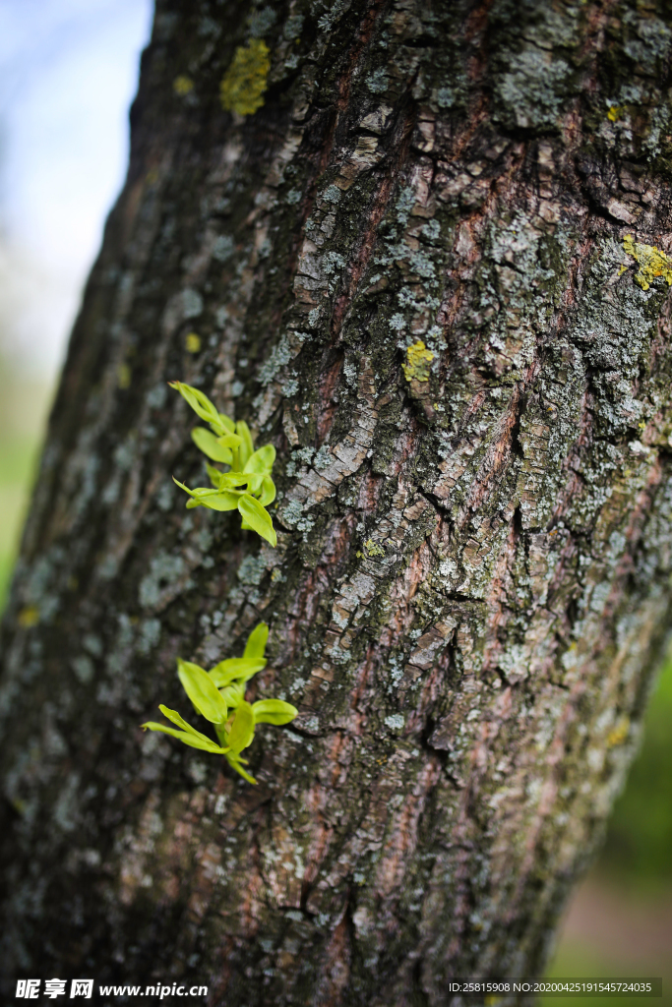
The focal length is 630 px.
Q1. width of the yellow lichen spot near (246, 79), in inches? Answer in a sentence.
A1. For the yellow lichen spot near (246, 79), the width is 0.6 inches.

Q2. I'm curious how long the green sprout near (241, 463) is. Use inches. Answer in a sentence.
A2. The longest measurement of the green sprout near (241, 463) is around 2.4 inches.

Q3. Need depth of the young leaf near (186, 738) from the camera. Use inches. Answer in a sentence.
A3. Looking through the camera, the young leaf near (186, 738) is about 7.8 inches away.

